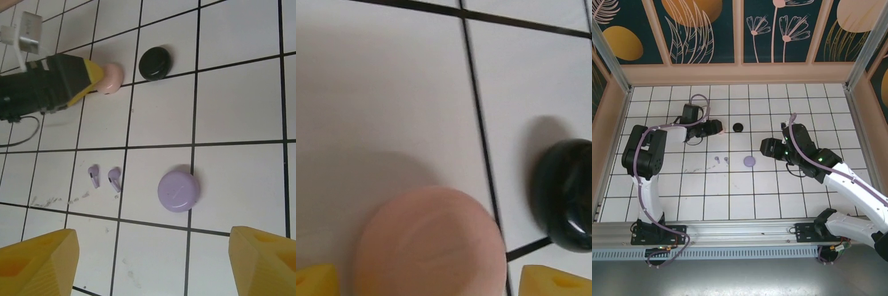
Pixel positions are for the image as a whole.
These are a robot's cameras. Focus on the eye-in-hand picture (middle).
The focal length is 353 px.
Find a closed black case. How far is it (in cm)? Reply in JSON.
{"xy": [578, 195], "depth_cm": 14.1}
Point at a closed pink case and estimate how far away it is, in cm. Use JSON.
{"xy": [430, 271], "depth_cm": 9.7}
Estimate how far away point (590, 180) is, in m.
0.146
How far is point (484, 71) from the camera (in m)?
0.147
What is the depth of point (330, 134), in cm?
10.5
